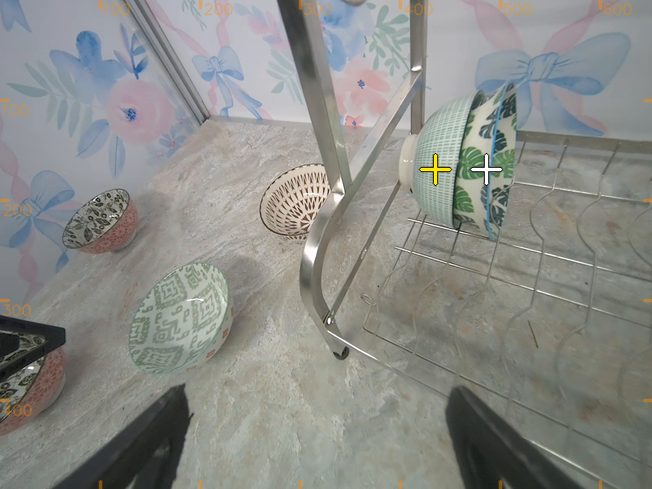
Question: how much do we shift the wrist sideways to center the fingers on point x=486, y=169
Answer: 12.3 centimetres right

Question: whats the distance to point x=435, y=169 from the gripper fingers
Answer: 19.3 centimetres

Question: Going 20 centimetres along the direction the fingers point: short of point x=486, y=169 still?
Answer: no

